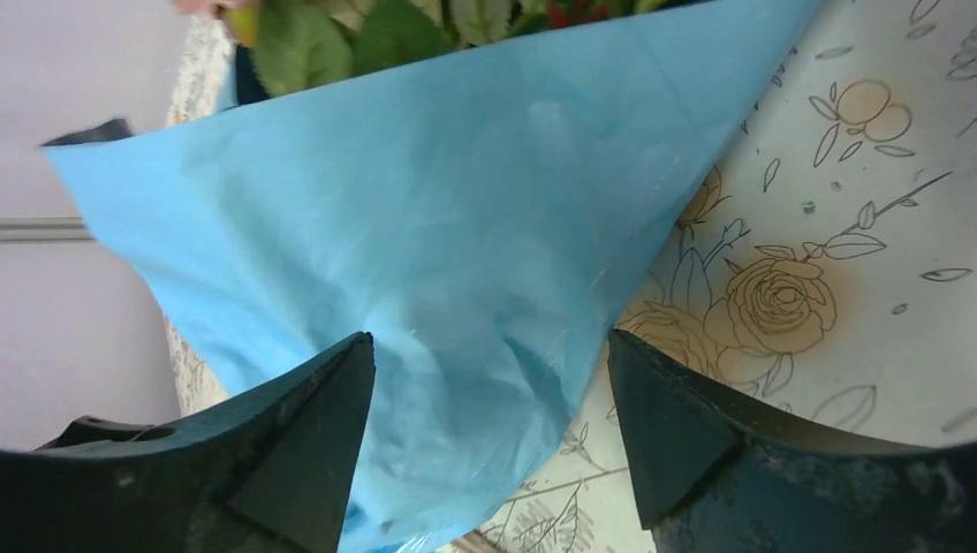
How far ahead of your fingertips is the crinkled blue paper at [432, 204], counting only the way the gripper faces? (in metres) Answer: 0.016 meters
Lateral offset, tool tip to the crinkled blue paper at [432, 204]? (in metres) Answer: 0.015 meters left
